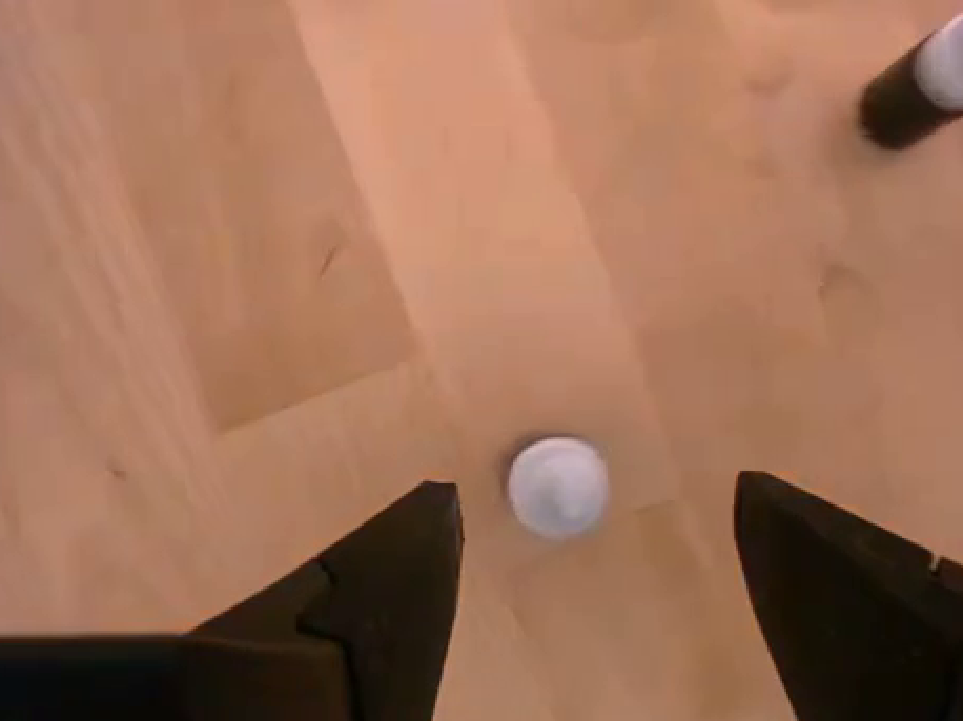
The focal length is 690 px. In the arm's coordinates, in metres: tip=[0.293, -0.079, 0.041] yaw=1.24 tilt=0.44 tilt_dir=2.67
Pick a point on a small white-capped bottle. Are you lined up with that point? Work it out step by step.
Small white-capped bottle: at (558, 488)
Spot straight below the gripper: (599, 496)
Error right in the image ≈ -0.007 m
Error up in the image ≈ 0.001 m
Image right, in the arm's axes = (cos(yaw), sin(yaw)) = (cos(1.24), sin(1.24)) = (0.325, 0.946)
Image up, in the arm's axes = (-sin(yaw), cos(yaw)) = (-0.946, 0.325)
Move = error right * image right + error up * image up = -0.007 * (0.325, 0.946) + 0.001 * (-0.946, 0.325) = (-0.003, -0.006) m
Goal = tip + move = (0.293, -0.079) + (-0.003, -0.006) = (0.290, -0.085) m
Length of the move = sqrt((-0.003)^2 + (-0.006)^2) = 0.007 m
Lined up (within 0.02 m)? 0.007 < 0.02, so yes
